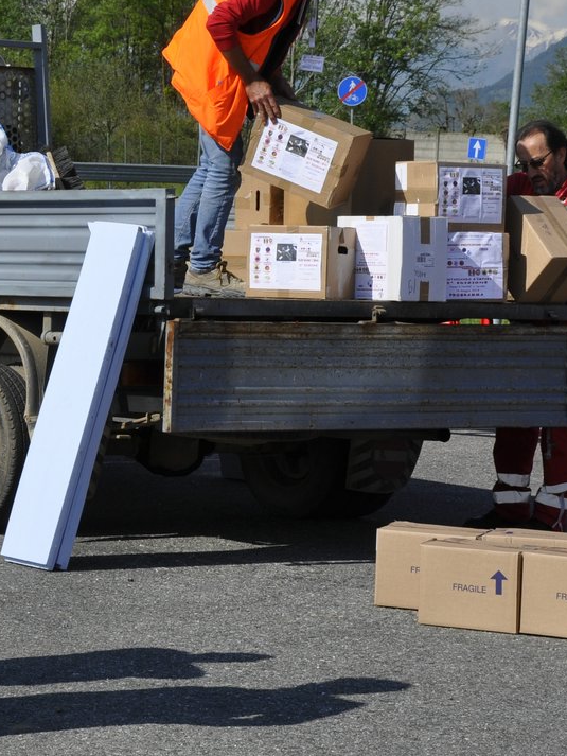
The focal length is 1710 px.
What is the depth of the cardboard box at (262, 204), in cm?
764.1
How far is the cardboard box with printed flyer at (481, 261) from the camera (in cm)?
764.8
